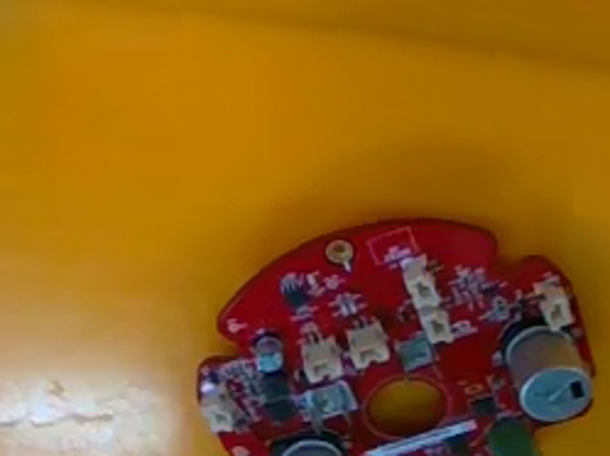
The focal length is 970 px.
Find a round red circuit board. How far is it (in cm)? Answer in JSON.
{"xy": [322, 337], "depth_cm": 22.1}
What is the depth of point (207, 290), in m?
0.232
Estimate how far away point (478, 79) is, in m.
0.214
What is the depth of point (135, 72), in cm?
21.5
